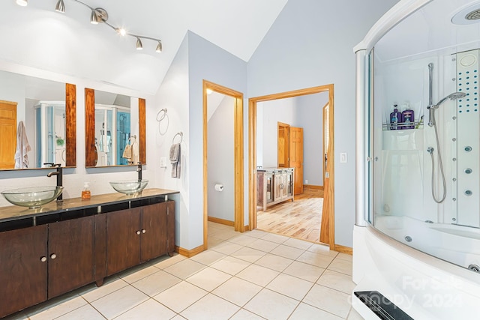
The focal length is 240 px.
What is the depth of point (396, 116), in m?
2.46
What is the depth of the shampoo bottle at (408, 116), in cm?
246.7
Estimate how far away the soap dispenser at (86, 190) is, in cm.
238.5
